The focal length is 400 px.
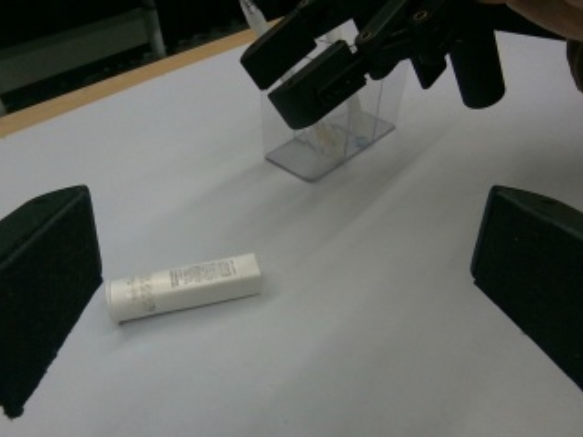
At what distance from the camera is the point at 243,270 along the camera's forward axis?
23.3 cm

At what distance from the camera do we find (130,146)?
37.4 centimetres

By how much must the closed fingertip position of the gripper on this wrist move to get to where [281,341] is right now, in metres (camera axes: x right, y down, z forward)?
(-0.006, 0.066, 0.108)

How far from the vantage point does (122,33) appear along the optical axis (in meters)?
1.673

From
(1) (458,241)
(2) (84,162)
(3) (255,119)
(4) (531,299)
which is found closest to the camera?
(4) (531,299)

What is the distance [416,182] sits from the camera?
327 mm

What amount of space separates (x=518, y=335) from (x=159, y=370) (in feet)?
0.640

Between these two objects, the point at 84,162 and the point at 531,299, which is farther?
the point at 84,162

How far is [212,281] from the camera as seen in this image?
0.226 meters

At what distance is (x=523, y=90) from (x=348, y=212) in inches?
11.35

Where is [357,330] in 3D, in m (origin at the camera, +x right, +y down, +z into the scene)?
(0.037, 0.063, 0.227)

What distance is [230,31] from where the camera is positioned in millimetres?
2547

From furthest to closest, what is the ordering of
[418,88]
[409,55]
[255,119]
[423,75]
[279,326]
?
[418,88], [255,119], [279,326], [423,75], [409,55]

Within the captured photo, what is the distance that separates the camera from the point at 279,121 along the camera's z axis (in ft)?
1.031

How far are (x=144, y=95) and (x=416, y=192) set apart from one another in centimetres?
33.0

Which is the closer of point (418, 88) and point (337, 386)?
point (337, 386)

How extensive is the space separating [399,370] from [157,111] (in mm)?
357

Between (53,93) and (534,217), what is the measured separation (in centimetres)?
195.9

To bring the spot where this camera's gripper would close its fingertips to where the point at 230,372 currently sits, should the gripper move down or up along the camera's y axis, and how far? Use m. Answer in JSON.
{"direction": "down", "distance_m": 0.079}

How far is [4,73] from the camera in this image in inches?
55.62

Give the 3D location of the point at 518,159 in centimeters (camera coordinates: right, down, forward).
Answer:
(19.1, -5.0, 35.2)

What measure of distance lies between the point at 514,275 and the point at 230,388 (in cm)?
15.7

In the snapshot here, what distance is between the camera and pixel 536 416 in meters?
0.194

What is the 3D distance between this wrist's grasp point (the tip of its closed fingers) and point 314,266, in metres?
0.153

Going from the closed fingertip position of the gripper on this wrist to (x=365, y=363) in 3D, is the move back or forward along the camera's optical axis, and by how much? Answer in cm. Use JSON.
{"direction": "forward", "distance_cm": 10.0}

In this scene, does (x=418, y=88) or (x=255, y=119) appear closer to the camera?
(x=255, y=119)

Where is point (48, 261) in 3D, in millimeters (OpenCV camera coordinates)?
(-41, 7, 63)
